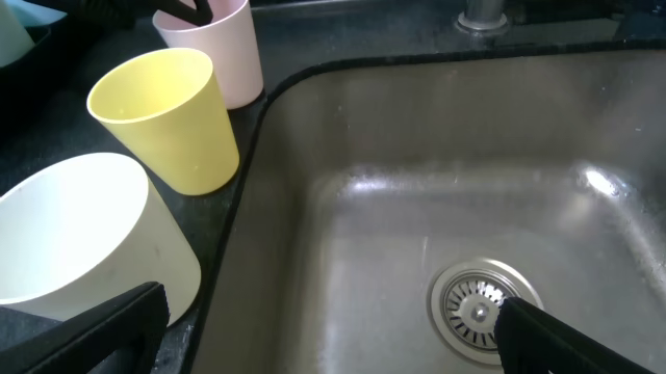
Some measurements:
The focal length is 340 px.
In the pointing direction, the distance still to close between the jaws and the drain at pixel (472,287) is 8.5 in.
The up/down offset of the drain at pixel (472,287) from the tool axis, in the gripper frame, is 8.1 in down.
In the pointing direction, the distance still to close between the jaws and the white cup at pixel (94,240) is 1.5 in.
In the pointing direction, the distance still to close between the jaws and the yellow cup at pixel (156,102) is 6.7 in.
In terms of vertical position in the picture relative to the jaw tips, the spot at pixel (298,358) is further down.
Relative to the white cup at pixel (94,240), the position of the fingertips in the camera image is lower.
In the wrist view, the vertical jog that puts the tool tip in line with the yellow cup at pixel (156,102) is 0.5 in up.
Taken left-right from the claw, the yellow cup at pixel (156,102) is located 5.1 in left.
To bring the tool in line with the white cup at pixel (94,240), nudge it left.
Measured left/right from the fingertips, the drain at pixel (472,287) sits 6.1 in right.
